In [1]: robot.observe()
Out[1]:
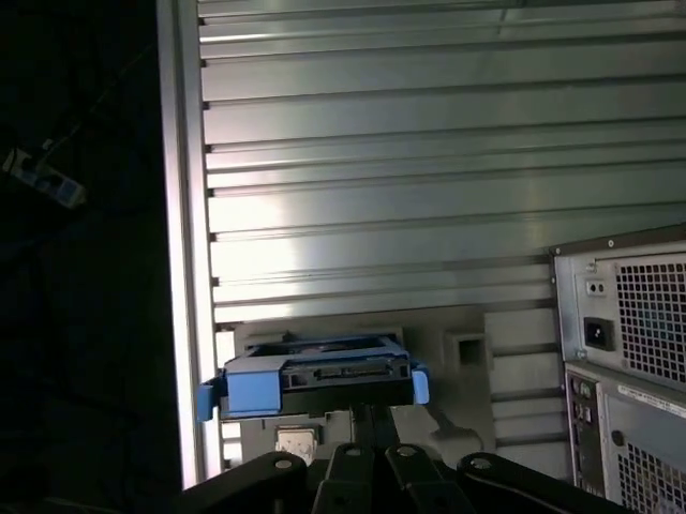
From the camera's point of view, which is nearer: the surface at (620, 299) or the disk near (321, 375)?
The disk near (321, 375).
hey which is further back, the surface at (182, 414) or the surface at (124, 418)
The surface at (124, 418).
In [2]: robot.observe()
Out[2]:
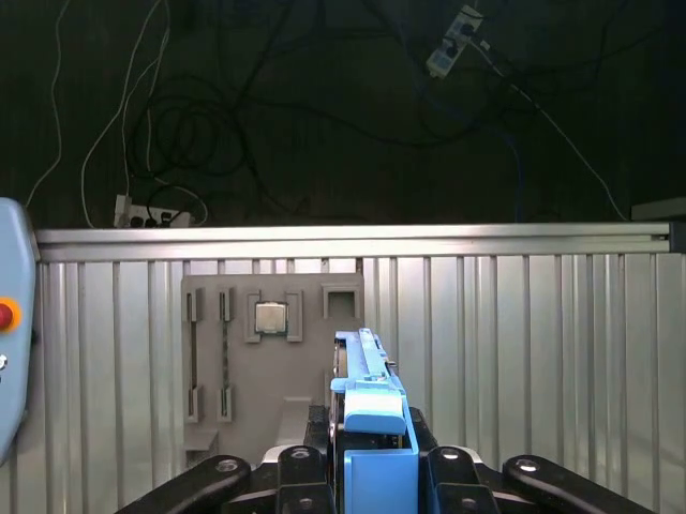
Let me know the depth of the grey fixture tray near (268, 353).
48.1 cm.
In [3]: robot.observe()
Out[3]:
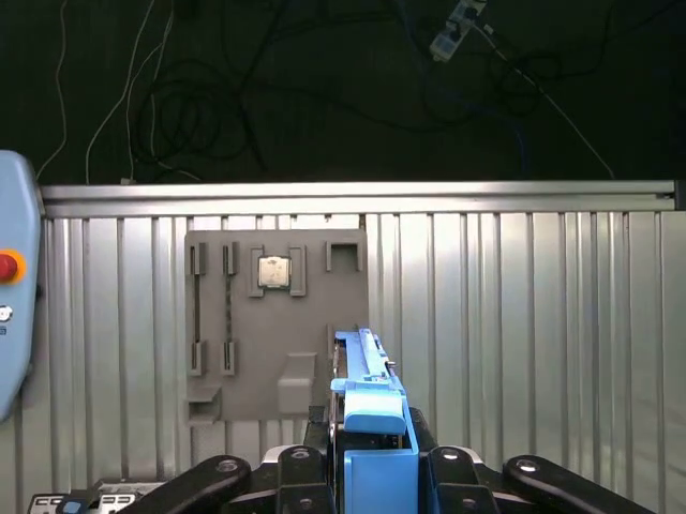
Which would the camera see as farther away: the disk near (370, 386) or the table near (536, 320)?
The table.
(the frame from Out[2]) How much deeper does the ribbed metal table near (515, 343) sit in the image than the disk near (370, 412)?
38.1 cm.
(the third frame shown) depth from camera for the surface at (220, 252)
47.7 cm.
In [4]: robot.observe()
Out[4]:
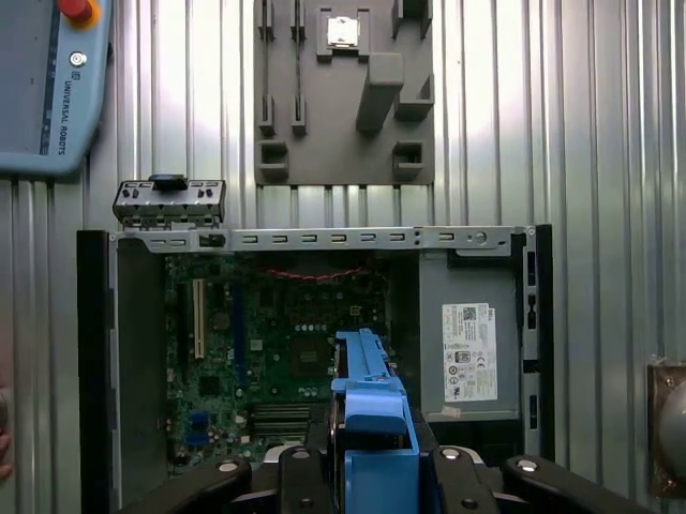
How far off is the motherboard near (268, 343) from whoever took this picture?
47.0 cm.
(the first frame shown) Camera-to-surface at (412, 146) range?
38.2 cm.
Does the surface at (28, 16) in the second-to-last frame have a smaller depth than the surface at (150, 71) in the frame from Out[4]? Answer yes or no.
No.
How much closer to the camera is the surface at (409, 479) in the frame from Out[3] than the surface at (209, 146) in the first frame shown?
26.8 cm.
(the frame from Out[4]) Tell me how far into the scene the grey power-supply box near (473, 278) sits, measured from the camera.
33.6 cm.
